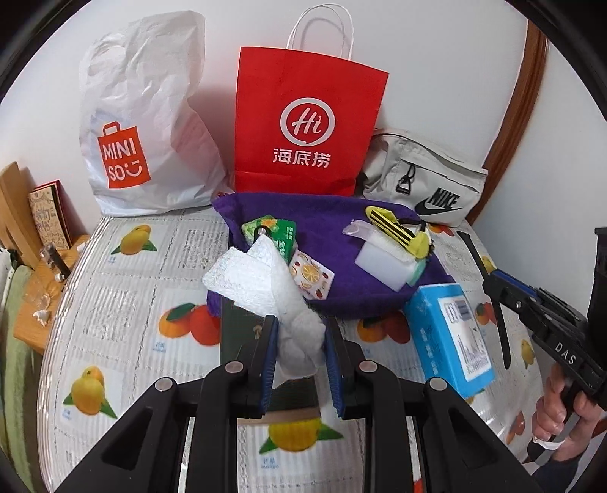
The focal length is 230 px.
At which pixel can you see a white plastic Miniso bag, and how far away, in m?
[144, 125], 0.206 m

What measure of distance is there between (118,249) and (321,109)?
15.17 inches

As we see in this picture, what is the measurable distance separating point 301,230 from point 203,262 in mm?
162

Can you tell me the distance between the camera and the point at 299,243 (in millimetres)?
356

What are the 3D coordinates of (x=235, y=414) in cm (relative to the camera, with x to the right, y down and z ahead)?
(-2.0, 4.8, 6.1)

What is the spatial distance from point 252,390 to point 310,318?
0.059 meters

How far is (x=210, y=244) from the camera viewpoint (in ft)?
1.080

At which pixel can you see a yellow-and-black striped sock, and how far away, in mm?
[394, 227], 307 mm

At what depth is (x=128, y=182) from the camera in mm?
258

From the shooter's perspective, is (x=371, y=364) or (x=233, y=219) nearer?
(x=371, y=364)

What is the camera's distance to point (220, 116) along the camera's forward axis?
372mm

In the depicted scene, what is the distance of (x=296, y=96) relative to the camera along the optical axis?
28.1cm

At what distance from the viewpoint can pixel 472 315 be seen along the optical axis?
25.3 centimetres

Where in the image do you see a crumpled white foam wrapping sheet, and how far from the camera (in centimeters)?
[264,288], 13.3 centimeters

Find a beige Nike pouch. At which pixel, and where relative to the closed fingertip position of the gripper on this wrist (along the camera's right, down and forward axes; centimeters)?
(425,178), offset (25.2, -20.5, 26.7)

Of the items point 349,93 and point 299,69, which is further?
point 349,93

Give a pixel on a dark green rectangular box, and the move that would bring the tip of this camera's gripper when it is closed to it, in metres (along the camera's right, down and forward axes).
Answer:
[236,327], offset (-0.056, 0.021, 0.065)

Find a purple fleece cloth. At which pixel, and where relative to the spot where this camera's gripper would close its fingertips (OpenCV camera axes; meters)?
(326, 223), offset (0.046, -0.103, 0.267)

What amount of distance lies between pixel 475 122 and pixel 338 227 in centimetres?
53.2

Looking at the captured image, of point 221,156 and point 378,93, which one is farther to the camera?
point 221,156

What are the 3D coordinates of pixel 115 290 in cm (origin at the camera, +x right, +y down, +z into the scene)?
(-25.4, 3.7, 24.6)

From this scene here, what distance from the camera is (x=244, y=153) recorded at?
352 mm

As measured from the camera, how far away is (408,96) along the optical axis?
38.2 centimetres
